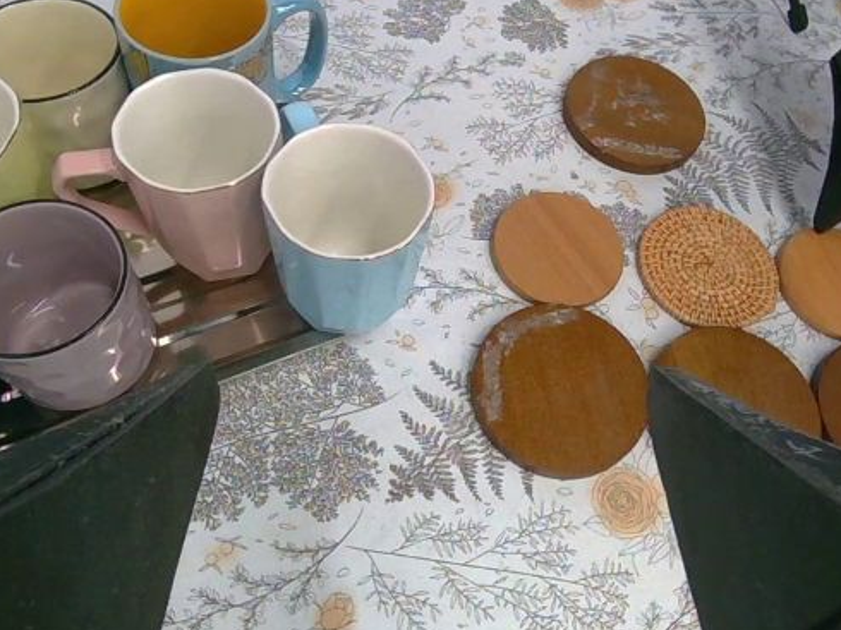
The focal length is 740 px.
Edge to edge, how wide is the darker coaster located at (x=632, y=107)?
10.7 cm
Work out how far the tan coaster located at (x=707, y=270) is from the camera's viewpoint.
50.5 cm
Tell me how far into the scene the darker coaster located at (x=632, y=107) sits, measured from the camera.
55.9 cm
